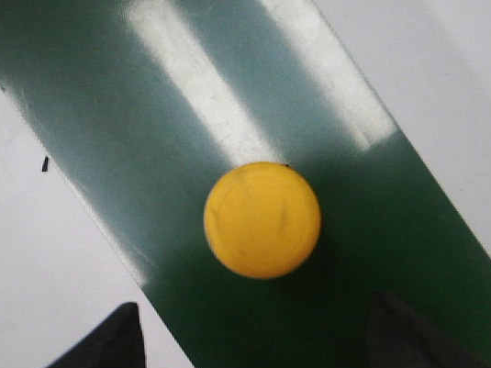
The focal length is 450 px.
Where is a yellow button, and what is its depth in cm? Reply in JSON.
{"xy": [261, 216], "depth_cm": 13.0}
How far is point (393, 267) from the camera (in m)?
0.217
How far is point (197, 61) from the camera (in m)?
0.218
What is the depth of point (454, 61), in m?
0.281
